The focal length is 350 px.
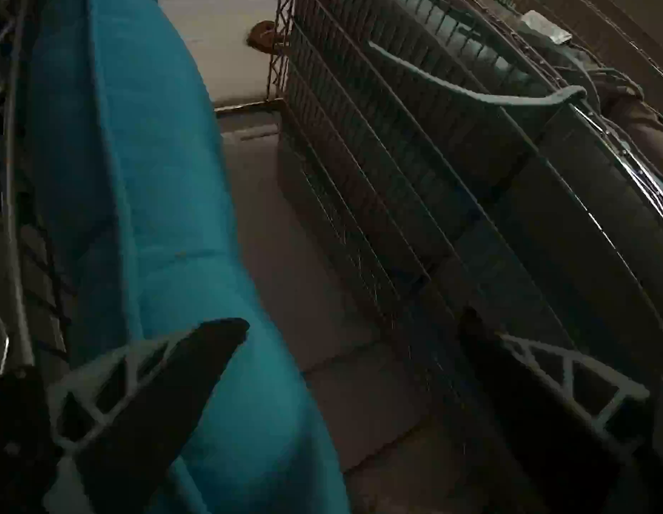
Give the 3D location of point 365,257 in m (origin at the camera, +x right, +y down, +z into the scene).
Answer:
(0.060, 0.001, 0.632)

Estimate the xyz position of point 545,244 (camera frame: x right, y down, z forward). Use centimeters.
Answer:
(20.7, -1.1, 31.5)

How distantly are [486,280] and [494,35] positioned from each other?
10.28 inches

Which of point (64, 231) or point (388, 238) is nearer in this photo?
point (64, 231)

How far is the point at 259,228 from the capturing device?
0.797 m

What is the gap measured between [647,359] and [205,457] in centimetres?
34.6

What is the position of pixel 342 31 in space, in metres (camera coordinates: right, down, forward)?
(0.014, -0.328, 0.469)

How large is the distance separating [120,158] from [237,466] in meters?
0.113

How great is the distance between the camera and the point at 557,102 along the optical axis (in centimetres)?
21.4

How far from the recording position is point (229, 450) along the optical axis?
0.102 meters

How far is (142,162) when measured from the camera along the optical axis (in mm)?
127

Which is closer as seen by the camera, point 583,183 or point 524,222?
point 583,183

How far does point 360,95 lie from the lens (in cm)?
48.6

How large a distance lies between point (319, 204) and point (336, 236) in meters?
0.077

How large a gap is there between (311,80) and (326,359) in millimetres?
531

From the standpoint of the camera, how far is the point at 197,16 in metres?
0.995

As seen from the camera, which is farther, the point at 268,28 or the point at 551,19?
the point at 268,28

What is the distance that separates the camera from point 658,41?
51.6 cm

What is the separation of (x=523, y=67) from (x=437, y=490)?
71.2 centimetres

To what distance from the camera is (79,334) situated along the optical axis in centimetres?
11.0

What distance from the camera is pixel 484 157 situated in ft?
1.129

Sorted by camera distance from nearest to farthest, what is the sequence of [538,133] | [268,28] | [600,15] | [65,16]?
1. [65,16]
2. [538,133]
3. [600,15]
4. [268,28]

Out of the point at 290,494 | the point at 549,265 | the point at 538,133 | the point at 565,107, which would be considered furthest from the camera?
the point at 549,265
